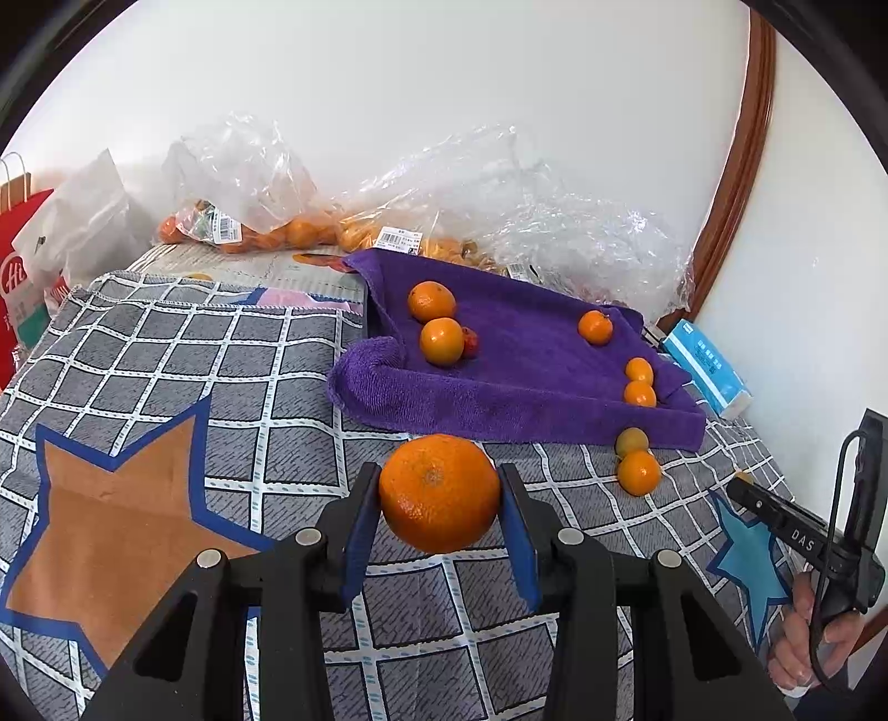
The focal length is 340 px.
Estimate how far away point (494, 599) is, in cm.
12.6
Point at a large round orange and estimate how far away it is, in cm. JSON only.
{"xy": [439, 484], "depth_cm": 9.5}
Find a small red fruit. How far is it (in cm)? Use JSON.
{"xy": [470, 339], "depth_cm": 26.1}
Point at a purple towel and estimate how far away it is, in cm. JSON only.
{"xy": [575, 399], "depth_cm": 21.0}
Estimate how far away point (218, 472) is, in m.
0.13
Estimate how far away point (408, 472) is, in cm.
9.8
